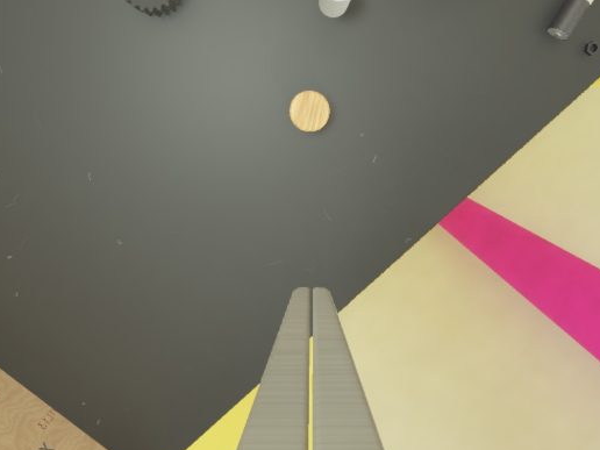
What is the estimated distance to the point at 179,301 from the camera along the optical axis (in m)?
0.424

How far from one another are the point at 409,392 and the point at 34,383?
60.2 cm

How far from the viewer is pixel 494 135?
0.385 metres

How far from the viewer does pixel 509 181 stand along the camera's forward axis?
1126 mm

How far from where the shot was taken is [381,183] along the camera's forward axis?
0.396m

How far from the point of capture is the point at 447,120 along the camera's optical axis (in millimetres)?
382

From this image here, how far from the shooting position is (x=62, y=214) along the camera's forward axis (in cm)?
40.5

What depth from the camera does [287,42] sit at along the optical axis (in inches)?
14.51

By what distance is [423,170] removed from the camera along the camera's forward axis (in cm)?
39.3

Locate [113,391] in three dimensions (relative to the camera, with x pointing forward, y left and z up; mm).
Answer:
(447, 176, -157)

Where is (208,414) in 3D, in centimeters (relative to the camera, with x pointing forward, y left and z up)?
(45.3, 8.8, -18.4)
